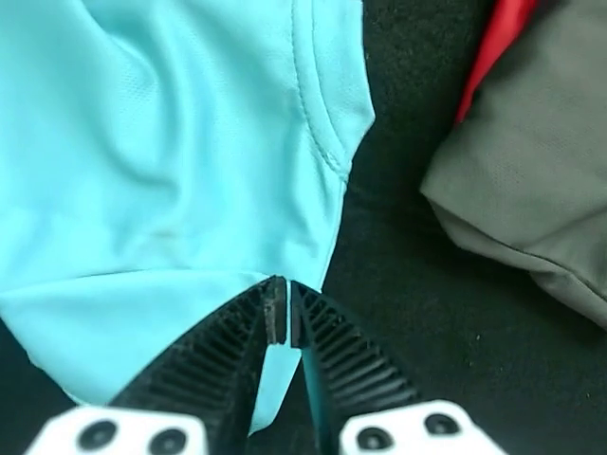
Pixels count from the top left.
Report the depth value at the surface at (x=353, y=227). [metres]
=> ~0.209 m.
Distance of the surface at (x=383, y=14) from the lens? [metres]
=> ~0.197 m.
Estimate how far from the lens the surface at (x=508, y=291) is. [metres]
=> ~0.219 m.
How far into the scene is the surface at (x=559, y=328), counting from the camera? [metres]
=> ~0.223 m.
